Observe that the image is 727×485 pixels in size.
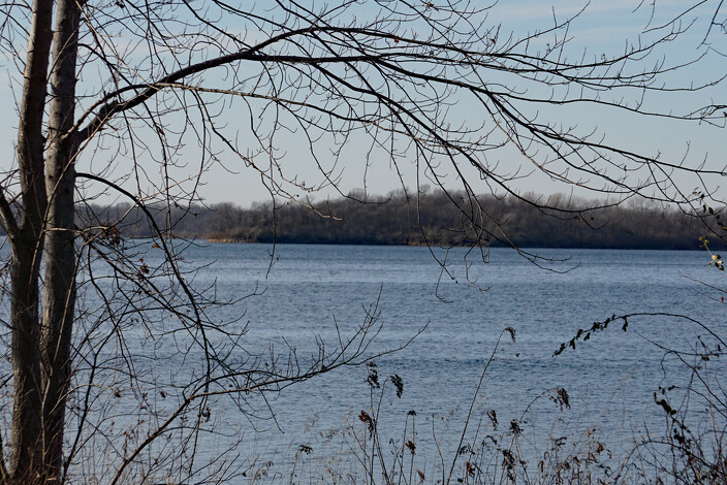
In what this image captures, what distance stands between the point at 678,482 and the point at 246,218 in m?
6.11

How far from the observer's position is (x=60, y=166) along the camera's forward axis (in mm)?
5739

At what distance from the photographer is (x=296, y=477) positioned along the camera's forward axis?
10282 mm

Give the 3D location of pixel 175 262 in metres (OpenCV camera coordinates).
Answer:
(-1.17, 0.13, 5.27)

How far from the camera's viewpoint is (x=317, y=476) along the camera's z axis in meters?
9.79

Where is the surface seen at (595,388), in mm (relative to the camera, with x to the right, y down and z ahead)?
(4603, 2902, 16735)

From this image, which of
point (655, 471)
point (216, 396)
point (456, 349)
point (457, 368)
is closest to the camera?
point (655, 471)

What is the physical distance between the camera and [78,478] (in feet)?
26.6

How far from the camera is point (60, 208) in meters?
5.65

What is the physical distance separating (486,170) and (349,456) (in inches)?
248

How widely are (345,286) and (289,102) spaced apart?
43720 millimetres

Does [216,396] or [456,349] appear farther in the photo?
[456,349]

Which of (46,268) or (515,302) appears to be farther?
(515,302)

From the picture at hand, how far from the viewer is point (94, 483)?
6.07 metres

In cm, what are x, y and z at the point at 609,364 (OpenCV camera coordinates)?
(593, 295, 2029)

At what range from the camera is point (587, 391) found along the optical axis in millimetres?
15130

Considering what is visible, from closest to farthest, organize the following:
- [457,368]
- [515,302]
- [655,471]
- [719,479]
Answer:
1. [719,479]
2. [655,471]
3. [457,368]
4. [515,302]

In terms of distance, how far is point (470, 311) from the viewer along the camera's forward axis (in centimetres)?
3731

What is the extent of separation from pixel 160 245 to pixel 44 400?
128 cm

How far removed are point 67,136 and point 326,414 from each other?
8.54 metres

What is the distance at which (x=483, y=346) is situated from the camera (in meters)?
24.0

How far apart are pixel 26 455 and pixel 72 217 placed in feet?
5.36

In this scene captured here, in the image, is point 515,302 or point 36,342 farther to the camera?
point 515,302
